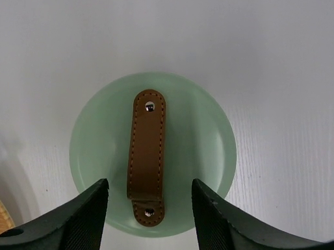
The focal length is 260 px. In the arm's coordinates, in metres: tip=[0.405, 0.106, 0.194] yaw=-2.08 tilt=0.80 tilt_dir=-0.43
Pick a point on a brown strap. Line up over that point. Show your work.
Brown strap: pixel (147, 156)
Going straight down, the gripper lands at: (148, 182)
Error right in the picture ≈ -0.001 m
Error up in the picture ≈ 0.016 m
Picture right, in the arm's axes = (cos(yaw), sin(yaw)) = (cos(-2.08), sin(-2.08)) = (-0.487, -0.873)
Picture up, in the arm's axes = (-sin(yaw), cos(yaw)) = (0.873, -0.487)
Move = error right · picture right + error up · picture up = -0.001 · (-0.487, -0.873) + 0.016 · (0.873, -0.487) = (0.014, -0.007) m
New position = tip + move = (0.405, 0.106) + (0.014, -0.007) = (0.419, 0.099) m
Length of the move = √(0.014² + (-0.007)²) = 0.016 m
Lined up already (within 0.02 m)? 0.016 < 0.02, so yes
